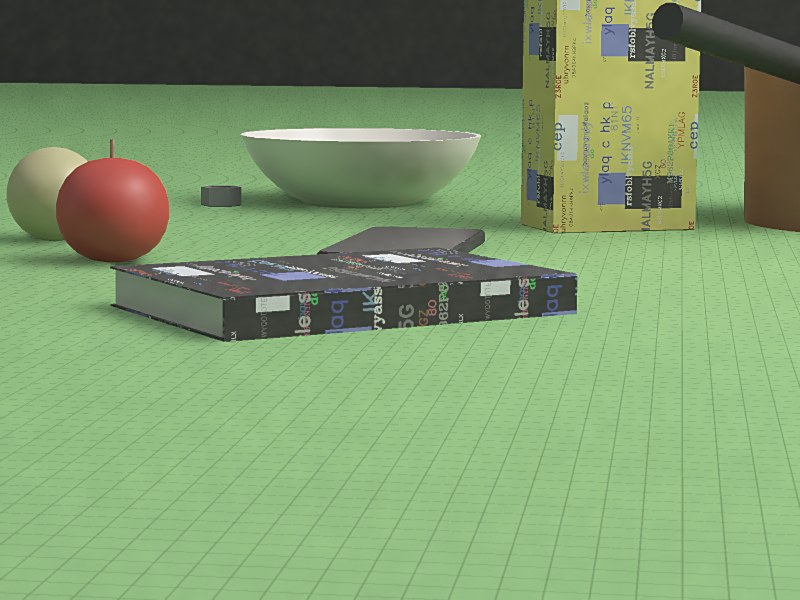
**Question:** Compare the depth of the book at column 341, row 292 and the bowl at column 360, row 163. Which is farther? Return JSON.
**Answer:** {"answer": "bowl"}

**Question:** Which has the larger depth value, the surface at column 659, row 281 or the nut at column 221, row 196? Return JSON.
**Answer:** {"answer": "nut at column 221, row 196"}

**Question:** Any idea how far the nut at column 221, row 196 is from the bowl at column 360, row 163? Answer in feet. Return JSON.
**Answer:** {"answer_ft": 0.4}

**Question:** If I'm looking through this camera, how far away is the surface at column 583, row 17? Answer in feet. Return JSON.
**Answer:** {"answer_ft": 4.2}

**Question:** Depth estimate for the surface at column 657, row 322, please. Answer in feet. Return JSON.
**Answer:** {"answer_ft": 3.0}

**Question:** Is the gap between the camera and the surface at column 266, row 287 smaller than 6 ft? Return JSON.
**Answer:** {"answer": true}

**Question:** Checking: how far is the surface at column 157, row 212 from my camera right now? Answer in feet. Return JSON.
**Answer:** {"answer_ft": 3.7}

